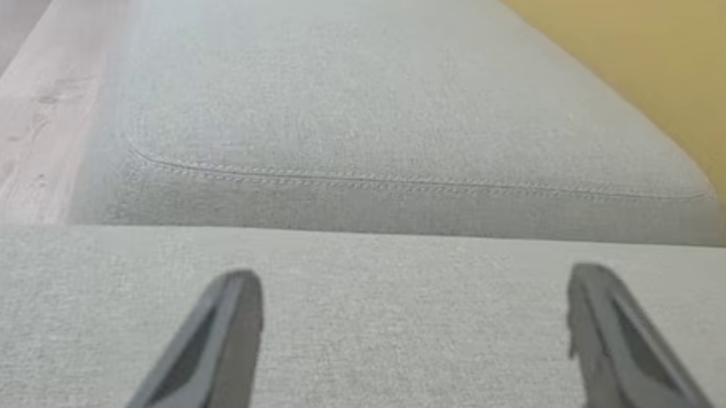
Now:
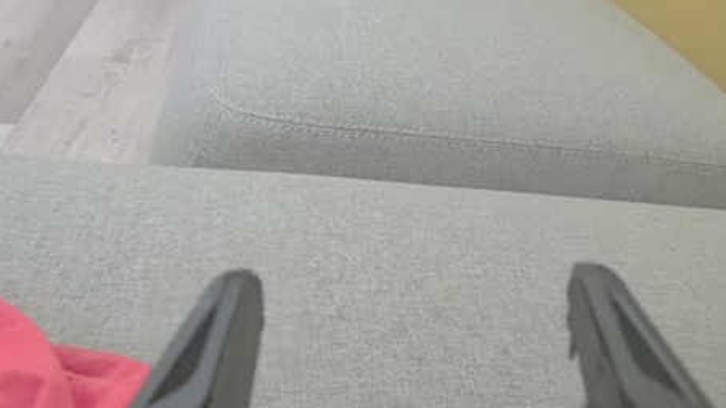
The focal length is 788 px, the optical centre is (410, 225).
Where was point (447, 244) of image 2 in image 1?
[367, 301]
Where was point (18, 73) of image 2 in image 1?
out of view
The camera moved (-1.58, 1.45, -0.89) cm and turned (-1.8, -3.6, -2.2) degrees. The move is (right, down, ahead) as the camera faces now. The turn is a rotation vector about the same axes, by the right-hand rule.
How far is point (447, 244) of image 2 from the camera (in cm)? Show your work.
Same point in image 1: (367, 301)
Lens distortion: small
Corrected for the turn = (367, 301) rotated by (1.8, 3.6, 2.2) degrees = (414, 275)
Disparity in x = 414 - 447 = -33 px
Pixels from centre = 414 - 410 = 4 px
Depth = (focal length × move right - pixels from centre × move ahead) / disparity = (788 × (-1.58) - 4 × (-0.89)) / (-33) = (-1245.04 - (-3.56)) / (-33) = -1241.48 / (-33) = 37.6 cm
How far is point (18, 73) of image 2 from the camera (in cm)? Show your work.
Same point in image 1: out of view, so can't triangulate
Estimated depth ≈ 133.7 cm
